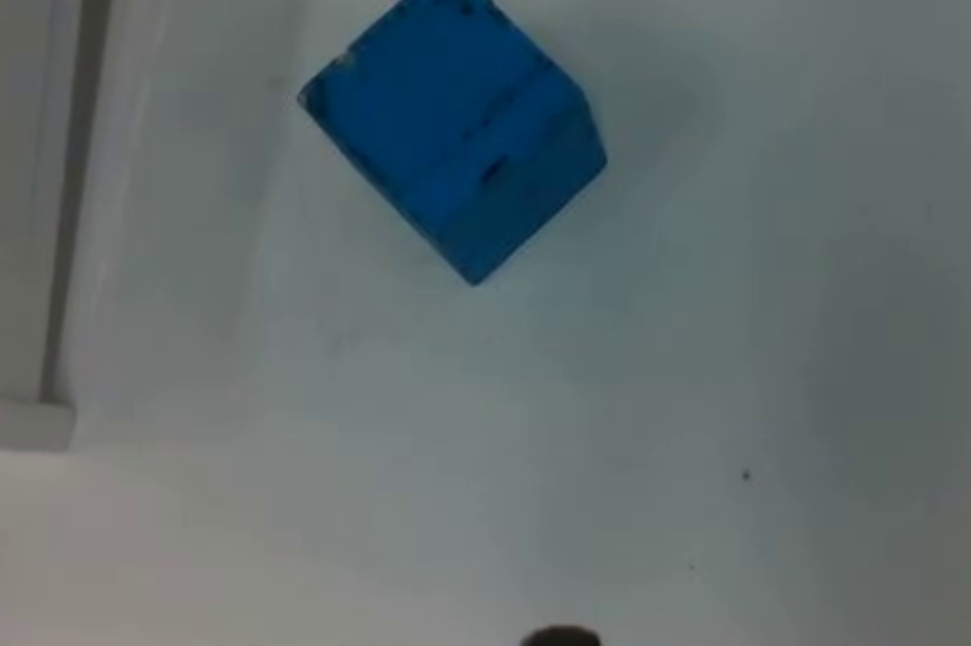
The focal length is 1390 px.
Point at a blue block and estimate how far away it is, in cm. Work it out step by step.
Position in the image: (462, 122)
Edges: (369, 30), (553, 214)
Size in pixels = √((553 − 369)² + (214 − 30)²) = 260 px
Real size ≈ 6.4 cm
Depth = focal length × real size / size in pixels = 1390 × 6.4 / 260 = 34.2 cm
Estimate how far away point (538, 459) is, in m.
0.351
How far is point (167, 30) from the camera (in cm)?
38.6
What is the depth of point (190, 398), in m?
0.361
